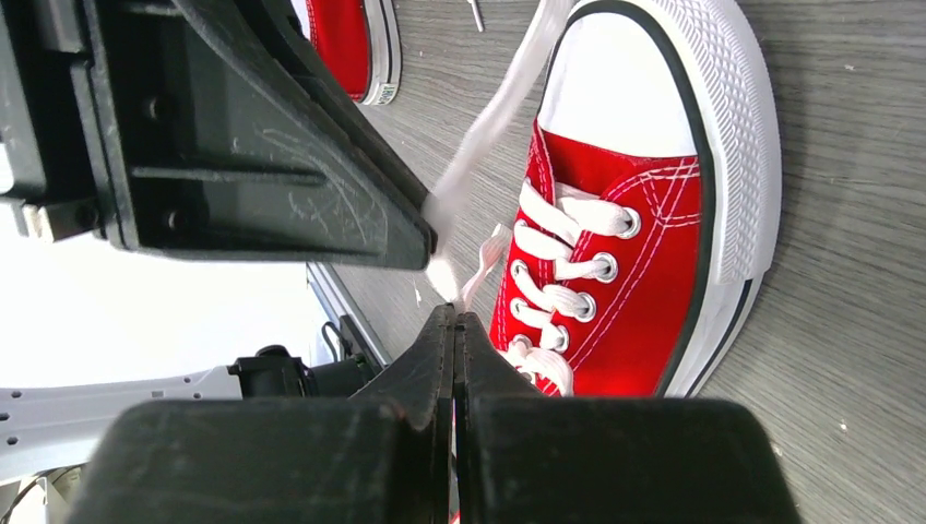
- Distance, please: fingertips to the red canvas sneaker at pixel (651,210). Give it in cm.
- Estimated at 6.7 centimeters.
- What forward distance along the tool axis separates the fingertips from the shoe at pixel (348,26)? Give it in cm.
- Around 26.9 centimeters forward.
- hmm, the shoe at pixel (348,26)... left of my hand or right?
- Hmm, left.
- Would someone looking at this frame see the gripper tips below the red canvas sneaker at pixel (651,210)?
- Yes.
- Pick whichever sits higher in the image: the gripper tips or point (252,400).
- In the image, the gripper tips appear higher than point (252,400).
